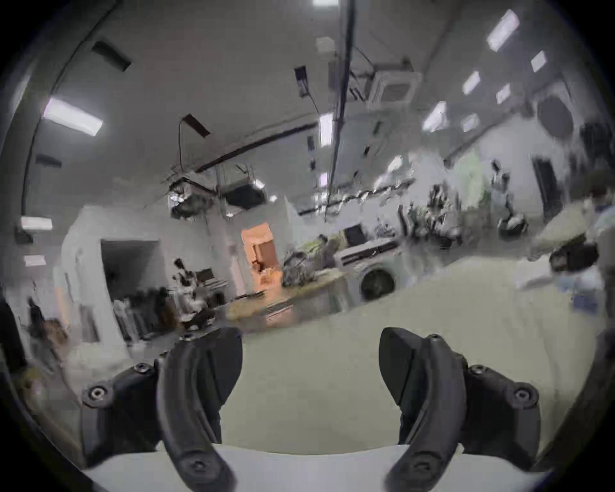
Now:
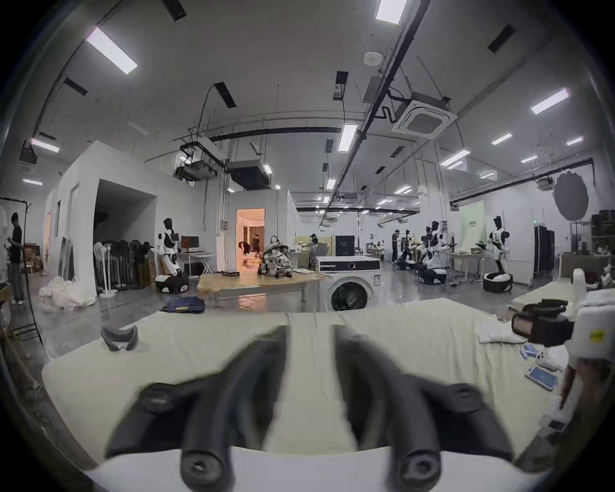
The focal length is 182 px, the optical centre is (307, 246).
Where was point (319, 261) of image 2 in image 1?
[340, 257]
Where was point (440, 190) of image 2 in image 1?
[430, 151]
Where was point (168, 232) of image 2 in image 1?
[181, 271]
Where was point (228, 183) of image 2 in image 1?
[225, 208]
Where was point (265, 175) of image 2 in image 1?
[258, 190]
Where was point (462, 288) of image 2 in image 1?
[480, 243]
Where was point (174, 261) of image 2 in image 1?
[195, 298]
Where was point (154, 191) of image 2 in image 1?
[155, 237]
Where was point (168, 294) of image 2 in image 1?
[196, 331]
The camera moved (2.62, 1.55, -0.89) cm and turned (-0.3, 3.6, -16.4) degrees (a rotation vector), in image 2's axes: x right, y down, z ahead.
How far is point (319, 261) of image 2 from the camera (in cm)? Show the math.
In image 1: (340, 257)
Lens distortion: small
Corrected for the turn = (340, 257) rotated by (0.3, -3.6, 16.4) degrees = (324, 263)
Disparity in x = 324 − 319 = 5 px, too small to triangulate
Estimated depth ≈ 161.7 cm
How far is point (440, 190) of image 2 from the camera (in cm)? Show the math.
In image 1: (430, 151)
Lens distortion: too large to triangulate
Estimated depth ≈ 495.2 cm
